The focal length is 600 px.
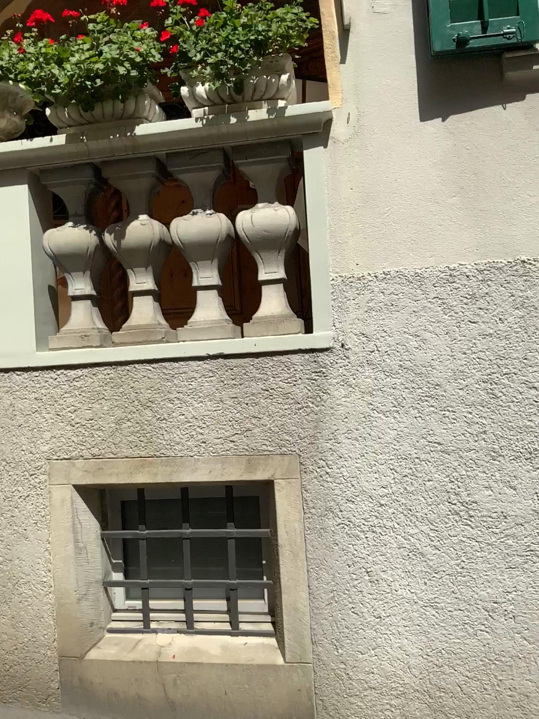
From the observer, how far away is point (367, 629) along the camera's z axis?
2256mm

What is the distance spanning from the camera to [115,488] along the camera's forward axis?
2578mm

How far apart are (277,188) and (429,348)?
89 cm

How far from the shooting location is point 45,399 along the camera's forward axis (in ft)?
8.17

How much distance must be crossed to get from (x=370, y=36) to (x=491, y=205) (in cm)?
79

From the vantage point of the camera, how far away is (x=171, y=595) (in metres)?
2.58

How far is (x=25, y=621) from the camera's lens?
2.47m

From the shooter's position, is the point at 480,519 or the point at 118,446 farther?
the point at 118,446

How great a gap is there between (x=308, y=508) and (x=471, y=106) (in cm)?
163

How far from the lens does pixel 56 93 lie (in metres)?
2.39

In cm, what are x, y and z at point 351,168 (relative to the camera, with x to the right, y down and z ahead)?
(31, -73, 230)

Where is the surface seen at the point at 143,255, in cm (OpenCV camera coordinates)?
(-52, -41, 243)

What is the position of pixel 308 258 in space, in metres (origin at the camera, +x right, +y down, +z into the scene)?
(0.15, -0.39, 2.34)

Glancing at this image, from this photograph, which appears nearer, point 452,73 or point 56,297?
point 452,73

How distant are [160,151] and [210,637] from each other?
1.97 metres

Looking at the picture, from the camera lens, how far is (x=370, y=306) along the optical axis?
7.50 feet

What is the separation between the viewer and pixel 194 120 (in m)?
2.34

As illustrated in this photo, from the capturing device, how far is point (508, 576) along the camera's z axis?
2.18 meters

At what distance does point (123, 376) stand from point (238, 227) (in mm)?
761

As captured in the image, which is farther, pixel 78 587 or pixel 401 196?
pixel 78 587

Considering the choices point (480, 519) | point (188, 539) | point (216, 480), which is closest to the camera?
point (480, 519)

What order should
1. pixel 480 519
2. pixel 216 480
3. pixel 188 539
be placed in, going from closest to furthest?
pixel 480 519
pixel 216 480
pixel 188 539

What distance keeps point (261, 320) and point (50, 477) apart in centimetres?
108
